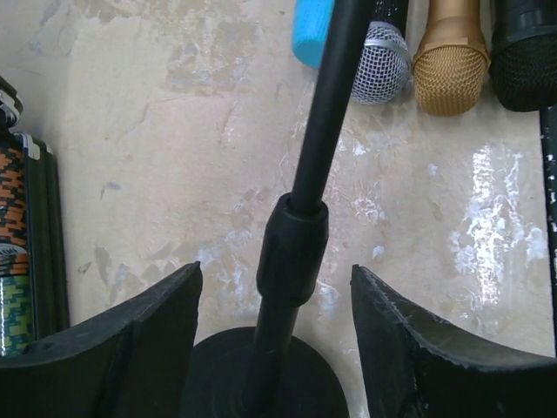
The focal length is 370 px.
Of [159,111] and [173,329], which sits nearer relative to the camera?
[173,329]

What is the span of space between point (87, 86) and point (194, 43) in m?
0.112

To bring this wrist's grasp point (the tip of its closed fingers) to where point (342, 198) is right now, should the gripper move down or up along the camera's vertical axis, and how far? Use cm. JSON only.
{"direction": "up", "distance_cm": 3.3}

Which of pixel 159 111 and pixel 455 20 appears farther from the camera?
pixel 159 111

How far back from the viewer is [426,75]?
0.240 metres

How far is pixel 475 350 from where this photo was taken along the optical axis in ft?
0.225

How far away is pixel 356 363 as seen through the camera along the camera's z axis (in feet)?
0.807

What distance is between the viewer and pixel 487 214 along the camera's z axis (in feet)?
0.804

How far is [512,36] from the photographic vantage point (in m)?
0.225

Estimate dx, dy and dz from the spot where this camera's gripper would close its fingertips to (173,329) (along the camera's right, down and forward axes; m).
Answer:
(-0.031, 0.011, -0.034)

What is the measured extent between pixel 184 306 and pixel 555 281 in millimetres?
228

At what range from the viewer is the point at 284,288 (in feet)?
0.445

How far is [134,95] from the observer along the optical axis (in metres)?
0.343

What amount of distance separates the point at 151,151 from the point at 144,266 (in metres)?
0.098

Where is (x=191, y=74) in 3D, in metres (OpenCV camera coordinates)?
(-0.077, -0.118, 0.333)

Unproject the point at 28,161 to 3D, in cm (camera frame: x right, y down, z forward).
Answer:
(-20.4, -3.9, 31.2)

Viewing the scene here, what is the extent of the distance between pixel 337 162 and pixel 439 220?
8.4 centimetres

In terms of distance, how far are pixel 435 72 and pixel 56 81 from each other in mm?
348

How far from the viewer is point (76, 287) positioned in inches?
12.40

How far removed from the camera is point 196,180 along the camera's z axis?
0.308 m

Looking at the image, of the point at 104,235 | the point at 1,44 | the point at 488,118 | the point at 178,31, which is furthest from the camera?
the point at 1,44

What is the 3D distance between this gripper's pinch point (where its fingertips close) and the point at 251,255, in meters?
0.135

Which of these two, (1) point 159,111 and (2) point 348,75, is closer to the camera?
(2) point 348,75

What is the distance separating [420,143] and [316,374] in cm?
17.6

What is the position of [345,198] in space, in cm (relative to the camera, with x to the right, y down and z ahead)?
(5.0, -0.7, 27.3)

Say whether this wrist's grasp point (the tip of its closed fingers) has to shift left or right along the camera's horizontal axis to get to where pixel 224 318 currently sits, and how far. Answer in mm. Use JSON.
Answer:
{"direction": "left", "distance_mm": 39}

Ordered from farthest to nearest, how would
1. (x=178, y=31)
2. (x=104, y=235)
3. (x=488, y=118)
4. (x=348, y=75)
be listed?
1. (x=178, y=31)
2. (x=104, y=235)
3. (x=488, y=118)
4. (x=348, y=75)
